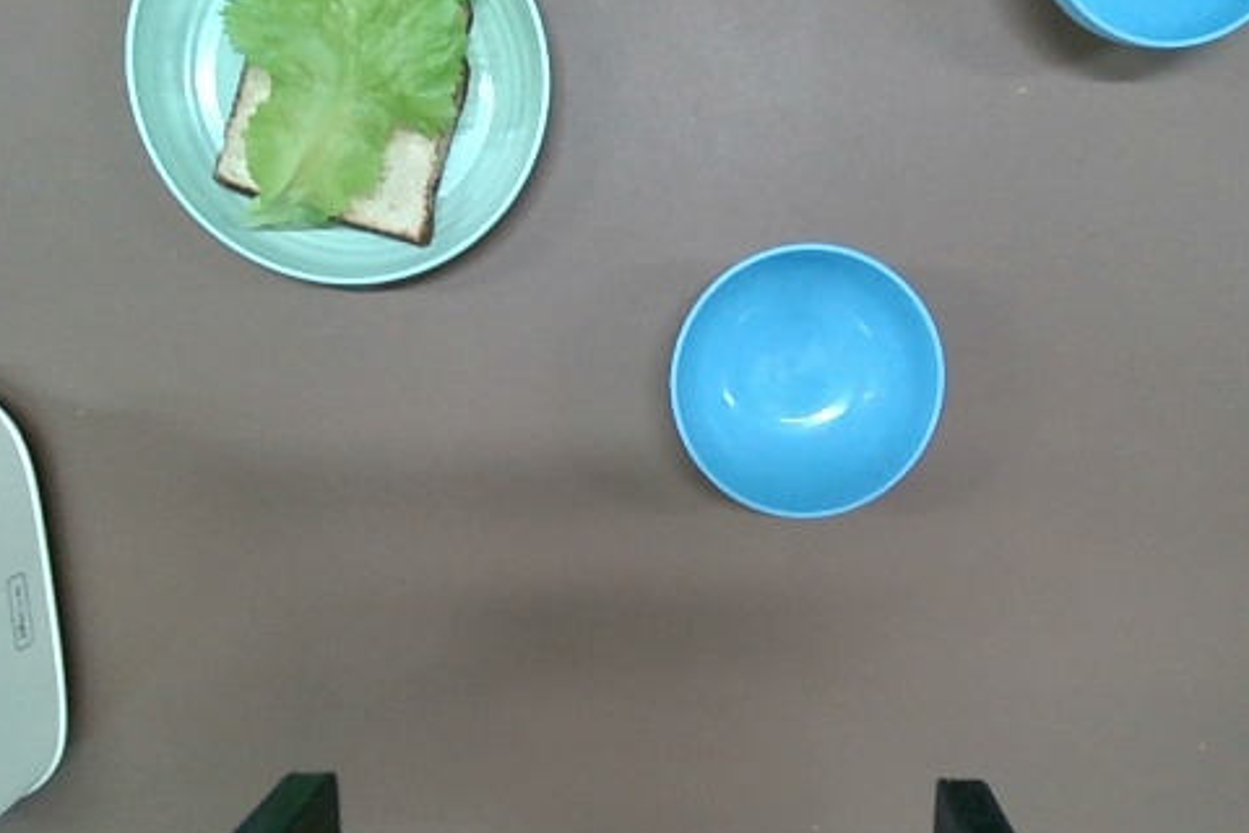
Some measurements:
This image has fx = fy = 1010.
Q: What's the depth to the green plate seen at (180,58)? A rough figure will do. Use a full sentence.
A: The camera is separated from the green plate seen at (180,58) by 19 inches.
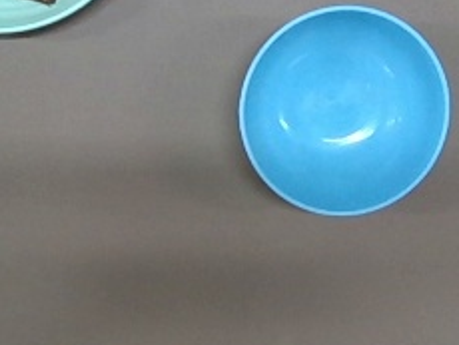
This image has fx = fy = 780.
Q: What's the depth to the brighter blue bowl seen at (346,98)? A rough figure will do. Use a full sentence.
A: The camera is separated from the brighter blue bowl seen at (346,98) by 21 inches.
